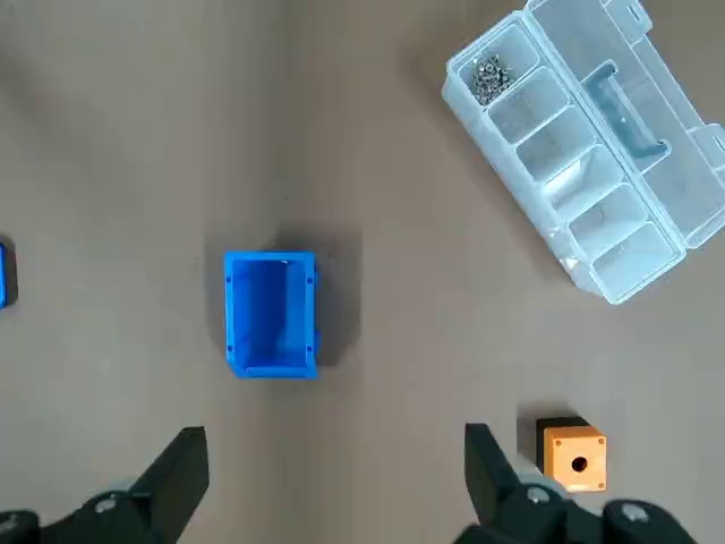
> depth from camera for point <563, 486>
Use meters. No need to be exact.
Point <563, 486> has a depth from the camera of 0.64 meters.
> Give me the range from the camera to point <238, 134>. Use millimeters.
From the lens, point <238, 134> is about 615 millimeters away.
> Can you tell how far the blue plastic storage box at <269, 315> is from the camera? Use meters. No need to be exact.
In this image, the depth of the blue plastic storage box at <269, 315> is roughly 0.64 meters.
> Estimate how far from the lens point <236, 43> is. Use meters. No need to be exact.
From the viewpoint of this photo, point <236, 43> is 0.60 meters away.
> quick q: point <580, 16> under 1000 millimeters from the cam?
Yep.
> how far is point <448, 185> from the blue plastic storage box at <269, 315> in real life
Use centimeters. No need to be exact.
From the blue plastic storage box at <269, 315> to point <448, 185> it is 32 centimeters.
